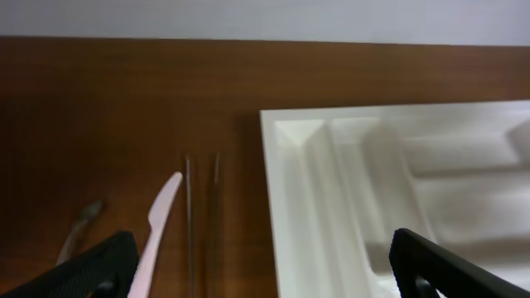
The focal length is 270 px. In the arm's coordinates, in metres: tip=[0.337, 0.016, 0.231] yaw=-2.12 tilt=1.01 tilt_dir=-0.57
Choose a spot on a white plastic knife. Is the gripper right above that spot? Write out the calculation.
White plastic knife: at (144, 284)
Going straight down, the gripper lands at: (255, 293)
Error right in the image ≈ -0.123 m
Error up in the image ≈ 0.007 m
Image right, in the arm's axes = (cos(yaw), sin(yaw)) = (cos(-2.12), sin(-2.12)) = (-0.522, -0.853)
Image up, in the arm's axes = (-sin(yaw), cos(yaw)) = (0.853, -0.522)
Move = error right · image right + error up · image up = -0.123 · (-0.522, -0.853) + 0.007 · (0.853, -0.522) = (0.070, 0.101) m
Target = tip + move = (0.337, 0.016) + (0.070, 0.101) = (0.407, 0.117) m
Length of the move = √(0.070² + 0.101²) = 0.123 m
Lined up (within 0.02 m)? 0.123 ≥ 0.02, so no
